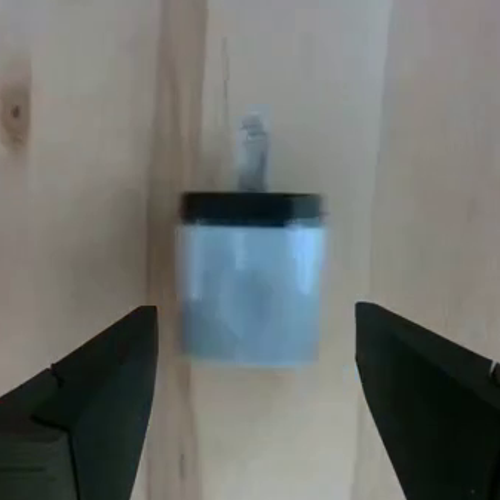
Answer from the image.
[request] how much to nudge the hand left or right for the thin prong at <254, 158>
[reply] 2 mm left
[request] In the image, to point at the thin prong at <254, 158>, up or down for the end effector?
[reply] up
[request] The thin prong at <254, 158> — how far ahead of the fingertips along the approach axis?
[reply] 25 mm
